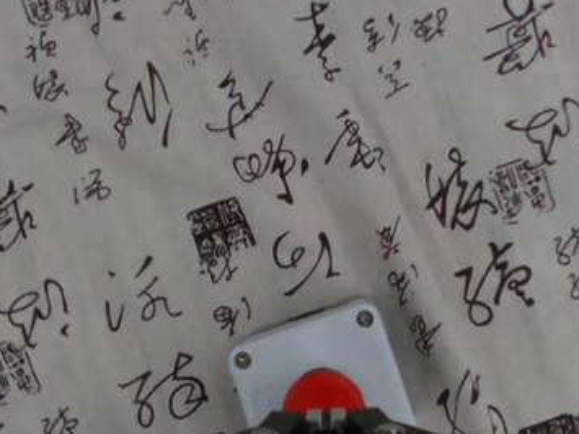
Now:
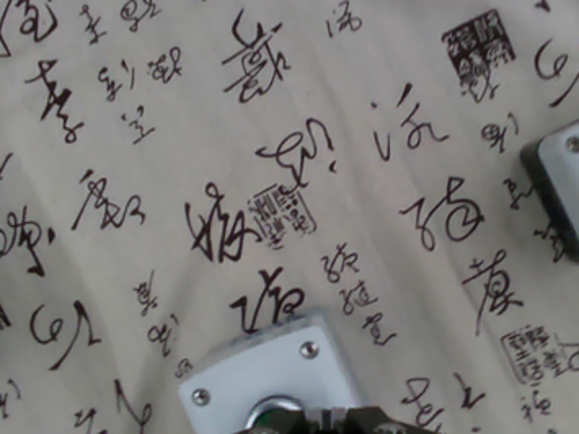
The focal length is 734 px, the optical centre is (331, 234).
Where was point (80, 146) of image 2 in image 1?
out of view
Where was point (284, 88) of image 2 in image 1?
[27, 247]
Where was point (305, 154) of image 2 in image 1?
[39, 313]
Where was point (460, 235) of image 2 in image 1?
[181, 411]
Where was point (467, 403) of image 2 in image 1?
out of view
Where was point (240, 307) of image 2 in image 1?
out of view
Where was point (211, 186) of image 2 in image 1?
out of view
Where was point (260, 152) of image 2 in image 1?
out of view
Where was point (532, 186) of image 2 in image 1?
hidden
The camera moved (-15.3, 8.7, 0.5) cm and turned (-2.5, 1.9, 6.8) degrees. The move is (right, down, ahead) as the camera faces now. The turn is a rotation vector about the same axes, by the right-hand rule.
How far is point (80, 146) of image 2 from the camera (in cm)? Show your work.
Match in image 1: out of view, so can't triangulate
Estimated depth ≈ 39.2 cm
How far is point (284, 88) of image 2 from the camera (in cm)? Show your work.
Match in image 1: (27, 247)
Lens distortion: small
Without the rotation = (27, 247) rotated by (2.5, -1.9, -6.8) degrees = (0, 253)
Shift in x = 0 − 284 = -284 px
Pixels from centre = 0 − 331 = -331 px
Depth = (focal length × move right − pixels from centre × move ahead) ÷ shift = (734 × (-15.3) − (-331) × 0.5) ÷ (-284) = (-11230.2 − (-165.5)) ÷ (-284) = -11064.7 ÷ (-284) = 39.0 cm
